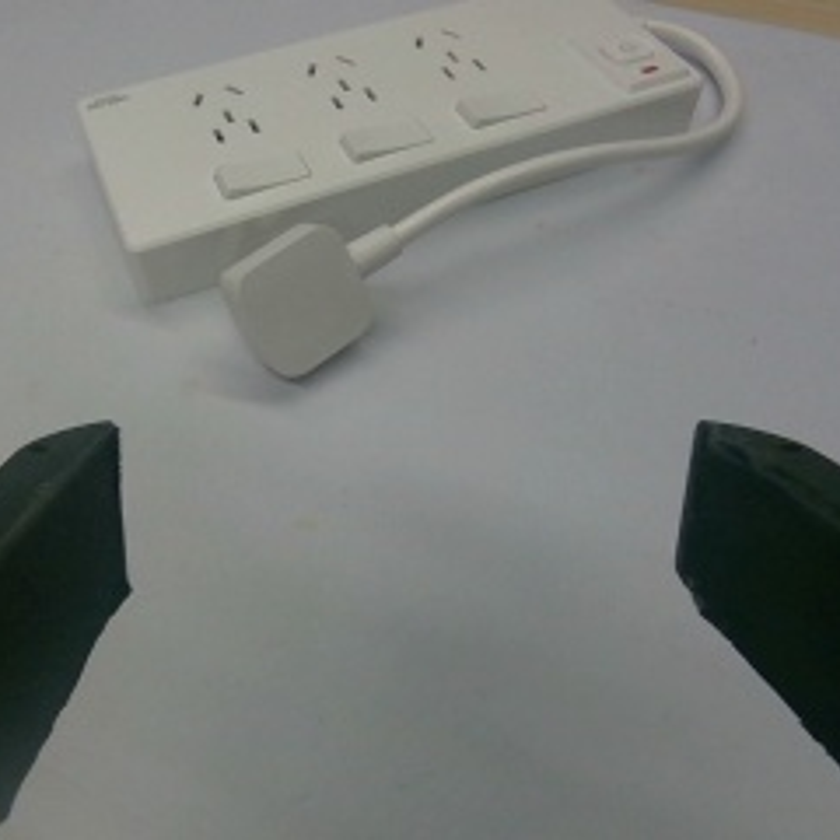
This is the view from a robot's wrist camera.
Query: For the plug seen at (292, 288), is its width over 4 inches?
Result: no
Query: the depth at the power strip seen at (320, 131)? Use inches.
Result: 10.2 inches
Query: The plug seen at (292, 288) — depth? Use inches.
Result: 8.4 inches
